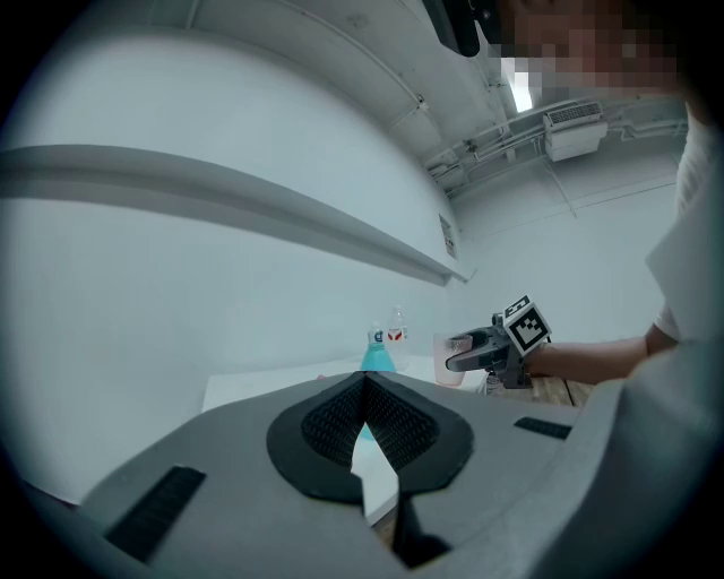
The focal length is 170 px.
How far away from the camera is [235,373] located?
1.584ft

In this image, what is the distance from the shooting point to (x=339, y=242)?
3.148 ft

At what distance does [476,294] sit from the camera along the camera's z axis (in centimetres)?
225.8

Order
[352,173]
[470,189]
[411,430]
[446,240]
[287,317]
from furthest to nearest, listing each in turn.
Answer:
[470,189] > [446,240] > [352,173] > [287,317] > [411,430]

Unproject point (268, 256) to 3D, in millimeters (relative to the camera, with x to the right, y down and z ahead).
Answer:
(-411, -147, 673)

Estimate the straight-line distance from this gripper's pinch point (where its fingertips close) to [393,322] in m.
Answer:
0.49

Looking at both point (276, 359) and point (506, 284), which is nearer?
point (276, 359)

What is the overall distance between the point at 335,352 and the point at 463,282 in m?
2.23

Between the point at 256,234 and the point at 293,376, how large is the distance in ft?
1.94

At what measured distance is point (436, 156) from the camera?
1823mm

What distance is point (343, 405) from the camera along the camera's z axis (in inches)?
3.07

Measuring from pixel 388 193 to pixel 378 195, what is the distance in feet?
0.50

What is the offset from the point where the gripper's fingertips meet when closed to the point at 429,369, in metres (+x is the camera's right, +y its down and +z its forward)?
(0.215, 0.217, 0.422)

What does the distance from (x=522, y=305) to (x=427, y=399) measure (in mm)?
276

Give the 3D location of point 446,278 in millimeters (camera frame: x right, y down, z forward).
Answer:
(1023, -142, 1996)

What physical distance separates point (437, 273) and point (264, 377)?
1.88 meters

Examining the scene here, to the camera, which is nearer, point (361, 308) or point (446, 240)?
point (361, 308)

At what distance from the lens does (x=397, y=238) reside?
1.12 m

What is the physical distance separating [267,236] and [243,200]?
20.5 centimetres

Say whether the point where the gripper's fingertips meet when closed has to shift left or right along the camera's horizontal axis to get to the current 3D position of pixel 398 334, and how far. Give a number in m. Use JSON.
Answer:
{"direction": "right", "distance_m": 0.112}

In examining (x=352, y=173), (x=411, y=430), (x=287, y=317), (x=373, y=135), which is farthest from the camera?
(x=373, y=135)

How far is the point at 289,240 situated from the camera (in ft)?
2.46

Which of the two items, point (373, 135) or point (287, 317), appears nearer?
point (287, 317)

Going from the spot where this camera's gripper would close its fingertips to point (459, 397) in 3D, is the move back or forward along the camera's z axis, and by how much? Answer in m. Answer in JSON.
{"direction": "back", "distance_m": 0.043}

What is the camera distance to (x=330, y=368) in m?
0.63

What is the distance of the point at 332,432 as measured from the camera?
0.07m

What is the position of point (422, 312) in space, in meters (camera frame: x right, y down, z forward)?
(0.526, 0.203, 1.479)
